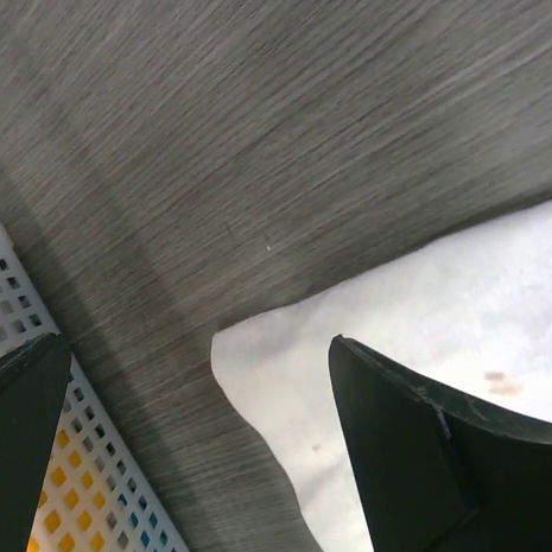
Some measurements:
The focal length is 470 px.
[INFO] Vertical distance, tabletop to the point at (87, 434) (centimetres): 3
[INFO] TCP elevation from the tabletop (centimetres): 6
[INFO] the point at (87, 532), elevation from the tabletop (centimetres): 7
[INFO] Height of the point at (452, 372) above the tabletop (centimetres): 0
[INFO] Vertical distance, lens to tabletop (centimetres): 18
